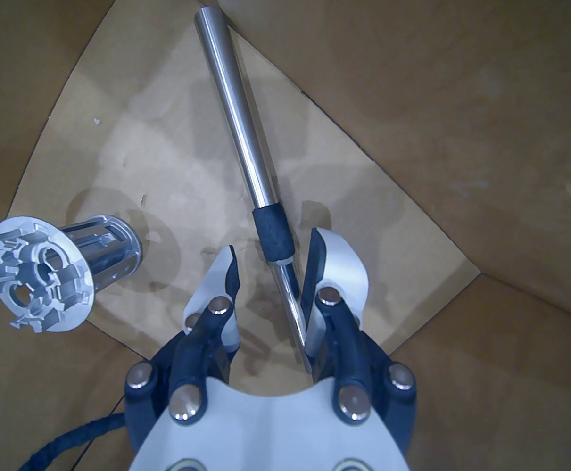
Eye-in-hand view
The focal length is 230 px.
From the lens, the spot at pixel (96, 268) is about 0.11 m away.
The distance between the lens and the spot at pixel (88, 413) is 0.12 m.
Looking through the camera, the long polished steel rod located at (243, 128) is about 0.12 m away.
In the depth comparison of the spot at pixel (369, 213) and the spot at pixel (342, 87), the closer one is the spot at pixel (342, 87).
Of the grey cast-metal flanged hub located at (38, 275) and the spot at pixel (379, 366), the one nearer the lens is the spot at pixel (379, 366).
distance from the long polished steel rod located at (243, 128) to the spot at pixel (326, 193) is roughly 0.06 m
